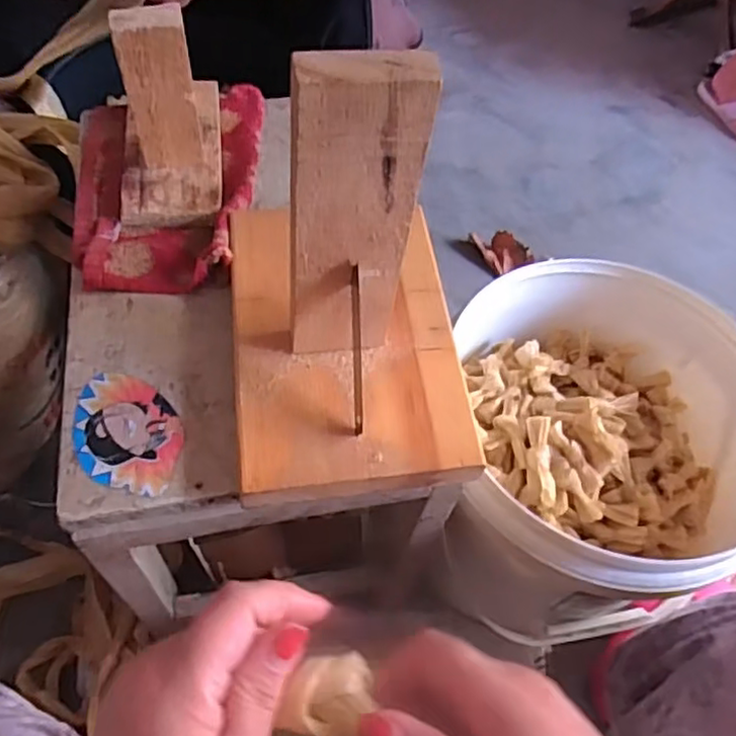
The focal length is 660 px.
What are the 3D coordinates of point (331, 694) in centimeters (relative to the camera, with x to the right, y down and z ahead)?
(-1.5, 13.0, 26.7)

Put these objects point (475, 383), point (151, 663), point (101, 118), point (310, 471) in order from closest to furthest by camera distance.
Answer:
point (151, 663) → point (310, 471) → point (101, 118) → point (475, 383)

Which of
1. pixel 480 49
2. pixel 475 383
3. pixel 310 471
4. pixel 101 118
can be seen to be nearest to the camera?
pixel 310 471

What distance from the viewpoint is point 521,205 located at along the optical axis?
1160mm

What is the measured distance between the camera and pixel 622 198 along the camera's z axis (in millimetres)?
1139

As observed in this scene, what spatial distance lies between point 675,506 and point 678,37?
1210 mm

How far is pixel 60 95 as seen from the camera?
2.239 feet

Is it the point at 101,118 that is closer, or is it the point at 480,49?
the point at 101,118

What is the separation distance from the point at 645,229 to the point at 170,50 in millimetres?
931

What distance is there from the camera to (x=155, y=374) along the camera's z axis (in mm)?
419

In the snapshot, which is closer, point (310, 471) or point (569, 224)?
point (310, 471)

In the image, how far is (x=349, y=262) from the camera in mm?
341

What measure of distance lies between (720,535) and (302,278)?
18.90 inches

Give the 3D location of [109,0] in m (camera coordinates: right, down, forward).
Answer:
(-0.240, -0.341, 0.599)

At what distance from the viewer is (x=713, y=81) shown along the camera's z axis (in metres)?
1.305

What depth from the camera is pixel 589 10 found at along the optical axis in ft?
4.755

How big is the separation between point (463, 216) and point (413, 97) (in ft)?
2.804

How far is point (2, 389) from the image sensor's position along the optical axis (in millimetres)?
659

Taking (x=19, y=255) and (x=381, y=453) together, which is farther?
(x=19, y=255)

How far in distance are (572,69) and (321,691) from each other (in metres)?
1.372

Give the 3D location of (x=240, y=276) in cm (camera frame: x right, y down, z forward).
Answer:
(-8.4, -6.0, 43.4)

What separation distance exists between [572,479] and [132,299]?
1.236 ft

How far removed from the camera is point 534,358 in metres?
0.636
